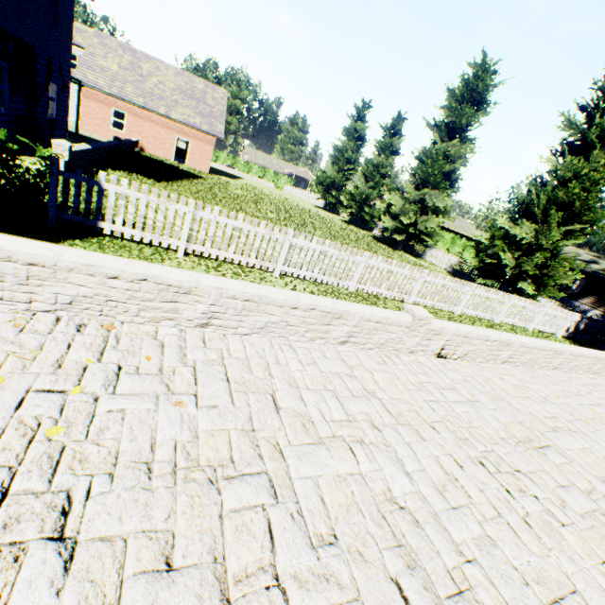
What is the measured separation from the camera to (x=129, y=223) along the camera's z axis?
658 cm

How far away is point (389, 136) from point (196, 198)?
70.1 feet

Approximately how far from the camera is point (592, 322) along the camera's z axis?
15109 millimetres

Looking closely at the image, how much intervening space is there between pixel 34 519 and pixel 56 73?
19863mm

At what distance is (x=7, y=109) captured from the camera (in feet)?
35.6

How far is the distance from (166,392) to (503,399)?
243 inches

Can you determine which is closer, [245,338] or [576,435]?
[245,338]

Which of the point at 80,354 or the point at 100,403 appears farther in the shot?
the point at 80,354

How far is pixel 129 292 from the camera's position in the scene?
12.8 feet

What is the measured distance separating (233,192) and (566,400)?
20.7m

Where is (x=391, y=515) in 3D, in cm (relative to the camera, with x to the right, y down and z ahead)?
(84, 200, 284)

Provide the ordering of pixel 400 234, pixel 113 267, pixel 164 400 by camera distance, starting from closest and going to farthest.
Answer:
pixel 164 400
pixel 113 267
pixel 400 234

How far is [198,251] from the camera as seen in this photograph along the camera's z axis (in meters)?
7.33

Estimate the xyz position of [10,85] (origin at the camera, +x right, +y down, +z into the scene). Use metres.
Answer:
(-10.39, -7.73, 10.78)

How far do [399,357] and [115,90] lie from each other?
3076 centimetres

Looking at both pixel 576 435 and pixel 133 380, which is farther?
pixel 576 435

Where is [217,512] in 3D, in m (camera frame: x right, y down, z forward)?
(-0.66, 1.63, 2.35)

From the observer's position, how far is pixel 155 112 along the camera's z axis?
2523 cm

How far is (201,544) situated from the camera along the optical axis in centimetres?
213

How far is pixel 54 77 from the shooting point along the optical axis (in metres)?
14.1

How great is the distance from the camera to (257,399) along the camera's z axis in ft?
11.9

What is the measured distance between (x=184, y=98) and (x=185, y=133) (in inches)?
139

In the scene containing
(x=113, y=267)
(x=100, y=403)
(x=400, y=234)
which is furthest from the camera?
(x=400, y=234)
